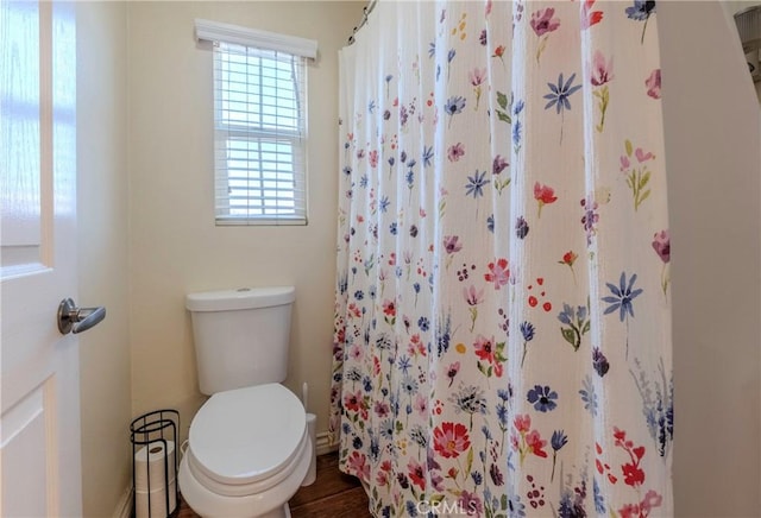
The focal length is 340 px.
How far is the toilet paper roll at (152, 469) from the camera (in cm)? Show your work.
Edge pixels: (154, 441), (154, 491)
Physical size ~ 18.2 cm
Apparent size = 491 - 441 = 50 px
Distance from the camera = focal length * physical size / apparent size = 340 * 18.2 / 50 = 123.8 cm
